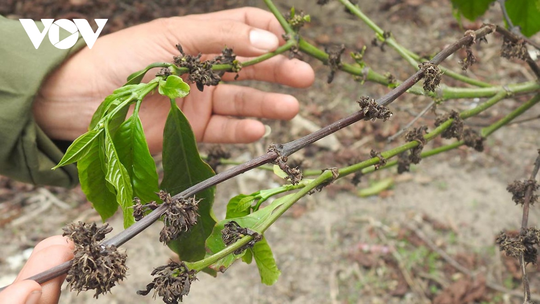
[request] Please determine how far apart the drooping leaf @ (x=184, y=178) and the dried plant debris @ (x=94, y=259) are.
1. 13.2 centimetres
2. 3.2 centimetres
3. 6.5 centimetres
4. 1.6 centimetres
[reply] 1
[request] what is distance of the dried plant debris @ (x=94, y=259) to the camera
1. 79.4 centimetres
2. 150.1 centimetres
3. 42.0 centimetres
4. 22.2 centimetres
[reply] 3
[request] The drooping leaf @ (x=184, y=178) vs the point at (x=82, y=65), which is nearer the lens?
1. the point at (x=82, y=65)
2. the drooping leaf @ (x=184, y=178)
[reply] 2
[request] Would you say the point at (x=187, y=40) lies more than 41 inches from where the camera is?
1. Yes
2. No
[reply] 2
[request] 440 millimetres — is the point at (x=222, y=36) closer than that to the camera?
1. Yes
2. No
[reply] 2
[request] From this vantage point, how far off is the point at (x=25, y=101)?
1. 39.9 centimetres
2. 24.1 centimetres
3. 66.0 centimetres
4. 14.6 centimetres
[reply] 3
